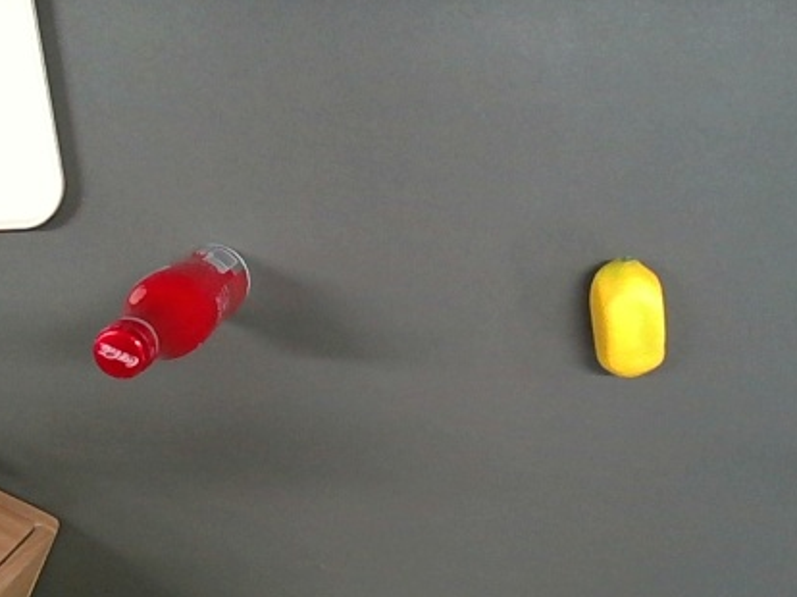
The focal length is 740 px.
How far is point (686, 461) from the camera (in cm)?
56.2
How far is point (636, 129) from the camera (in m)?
0.487
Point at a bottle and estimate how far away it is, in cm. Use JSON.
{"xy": [178, 305], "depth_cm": 41.7}
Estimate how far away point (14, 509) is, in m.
0.596
